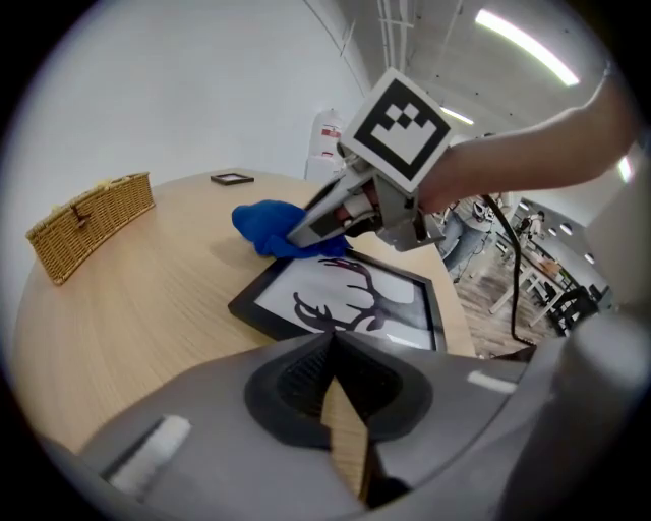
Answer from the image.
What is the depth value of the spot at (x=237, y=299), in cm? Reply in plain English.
Looking through the camera, the spot at (x=237, y=299) is about 12.7 centimeters away.

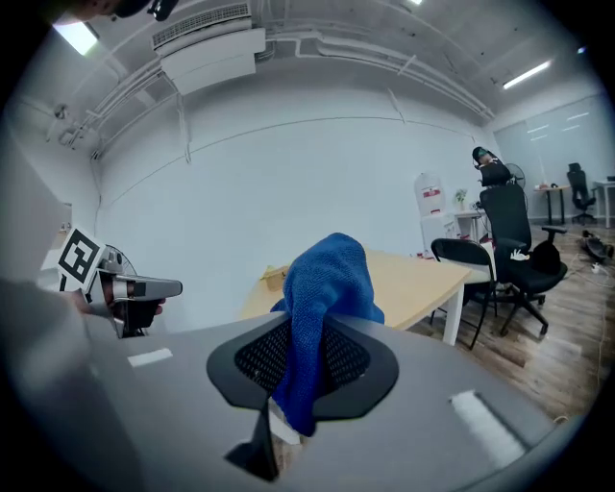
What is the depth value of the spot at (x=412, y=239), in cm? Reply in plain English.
Looking through the camera, the spot at (x=412, y=239) is about 144.8 centimeters away.

